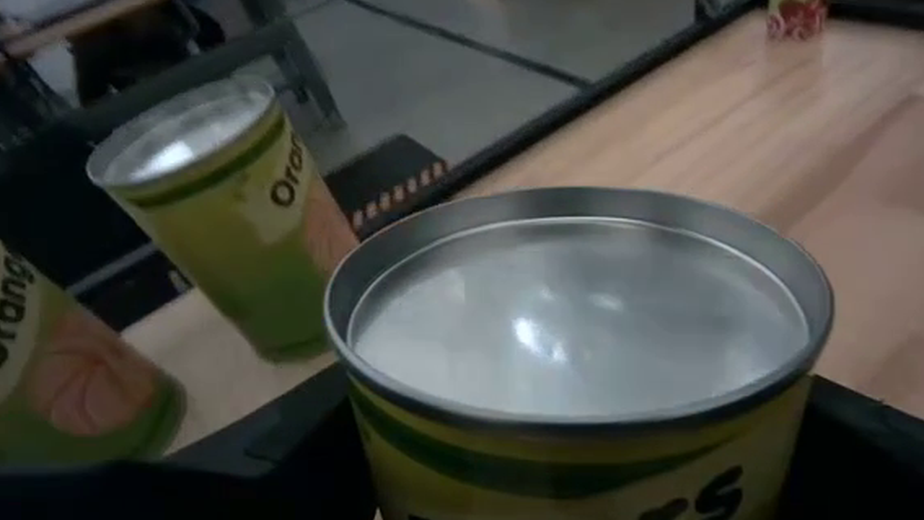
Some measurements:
> The gripper should point straight at the green-labelled can @ <87, 401>. How far must it move in each in-plane direction? Reply in plain English.
The alignment correction needed for the green-labelled can @ <87, 401> in the end effector's frame is 16.2 cm to the left and 4.9 cm down.
> Estimate how far from the lens the green-labelled can @ <87, 401> is. Reply in plain English.
The camera sees the green-labelled can @ <87, 401> at a depth of 18.3 cm.
